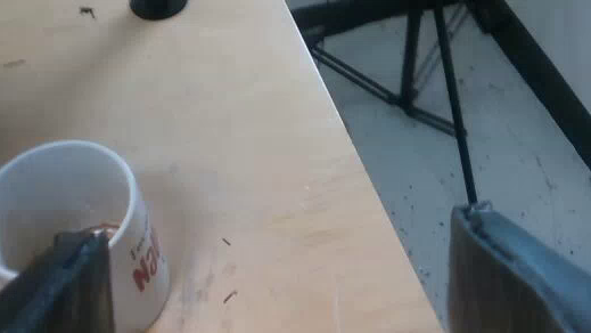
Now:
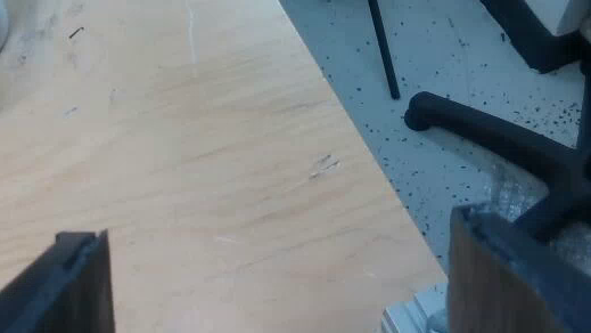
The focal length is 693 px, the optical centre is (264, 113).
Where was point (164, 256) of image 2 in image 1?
out of view
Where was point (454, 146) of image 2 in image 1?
hidden
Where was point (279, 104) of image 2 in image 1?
out of view
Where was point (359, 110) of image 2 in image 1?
[441, 245]
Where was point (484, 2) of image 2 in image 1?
[573, 143]
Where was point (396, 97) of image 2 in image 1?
hidden
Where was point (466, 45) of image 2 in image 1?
[553, 186]
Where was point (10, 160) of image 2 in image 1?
out of view
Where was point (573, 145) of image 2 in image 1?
out of view
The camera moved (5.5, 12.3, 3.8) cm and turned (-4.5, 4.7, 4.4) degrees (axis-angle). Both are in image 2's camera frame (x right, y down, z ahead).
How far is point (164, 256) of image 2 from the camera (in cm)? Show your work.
Match in image 1: out of view, so can't triangulate
Depth by eye ≈ 30.2 cm
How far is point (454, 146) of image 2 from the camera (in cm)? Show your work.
Match in image 1: hidden, so can't triangulate
Depth by eye ≈ 119.1 cm
